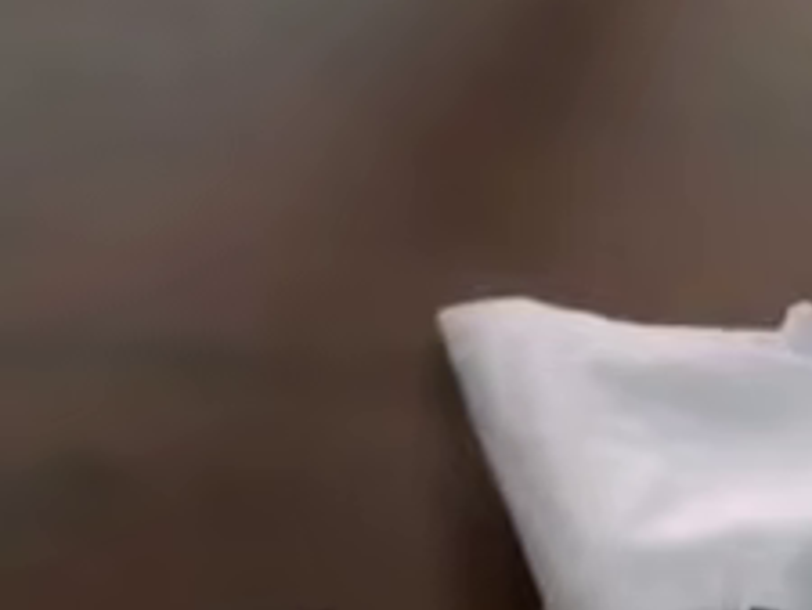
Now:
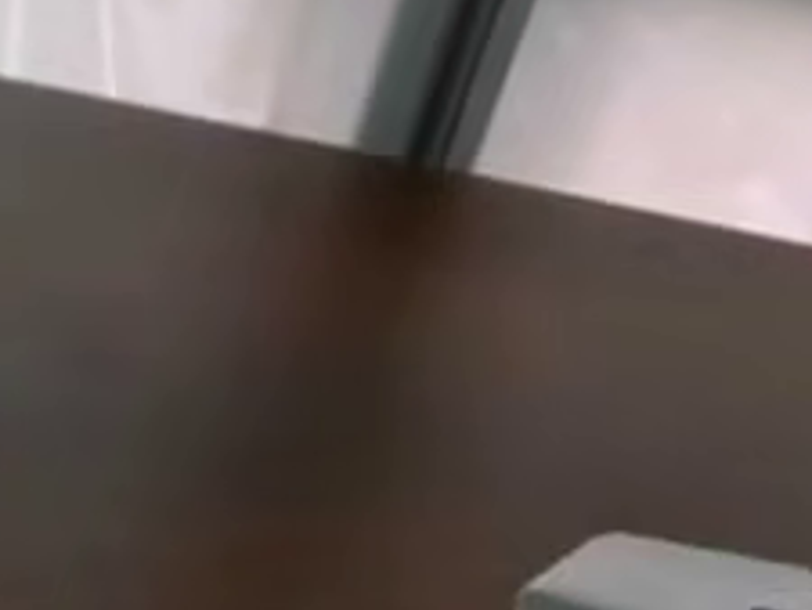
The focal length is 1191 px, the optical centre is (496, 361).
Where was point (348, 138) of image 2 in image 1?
out of view
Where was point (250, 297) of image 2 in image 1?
out of view
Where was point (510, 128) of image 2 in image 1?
out of view
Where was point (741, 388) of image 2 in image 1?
out of view
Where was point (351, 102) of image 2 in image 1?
out of view
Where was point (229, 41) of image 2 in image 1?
out of view
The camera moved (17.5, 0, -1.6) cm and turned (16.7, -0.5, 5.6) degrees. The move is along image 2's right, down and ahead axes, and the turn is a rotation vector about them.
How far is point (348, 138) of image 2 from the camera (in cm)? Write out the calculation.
Match in image 1: out of view, so can't triangulate
Depth by eye ≈ 86.4 cm
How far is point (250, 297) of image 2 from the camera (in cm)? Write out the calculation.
Match in image 1: out of view, so can't triangulate
Depth by eye ≈ 51.4 cm
